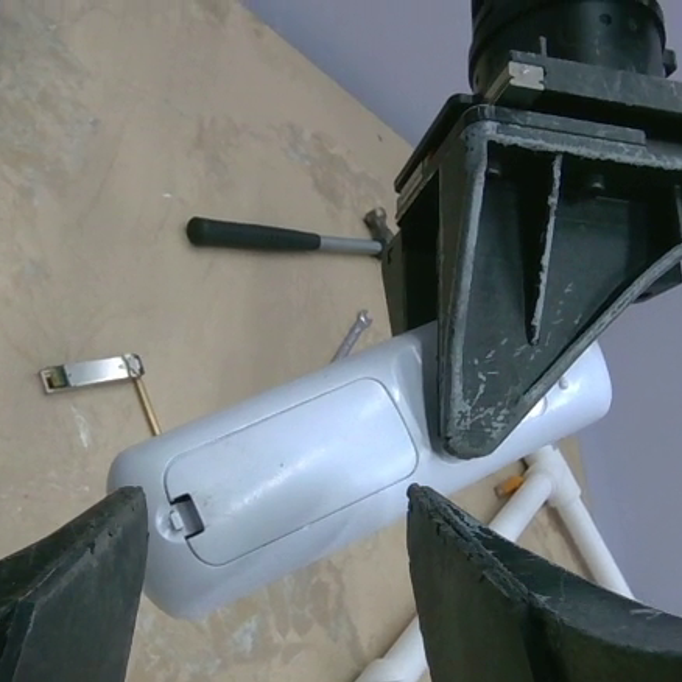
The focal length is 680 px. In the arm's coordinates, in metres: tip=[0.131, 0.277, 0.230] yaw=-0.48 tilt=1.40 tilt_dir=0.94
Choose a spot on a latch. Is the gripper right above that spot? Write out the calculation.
Latch: at (182, 516)
Where the gripper would land: (245, 516)
Gap right in the image ≈ -0.011 m
Gap up in the image ≈ 0.000 m
Image right, in the arm's axes = (cos(yaw), sin(yaw)) = (cos(-0.48), sin(-0.48)) = (0.887, -0.462)
Image up, in the arm's axes = (-sin(yaw), cos(yaw)) = (0.462, 0.887)
Move = gap right × image right + gap up × image up = -0.011 × (0.887, -0.462) + 0.000 × (0.462, 0.887) = (-0.010, 0.005) m
Goal = tip + move = (0.131, 0.277) + (-0.010, 0.005) = (0.121, 0.282) m
Length of the move = √((-0.010)² + 0.005²) = 0.011 m
Lined up (within 0.02 m)? 0.011 < 0.02, so yes
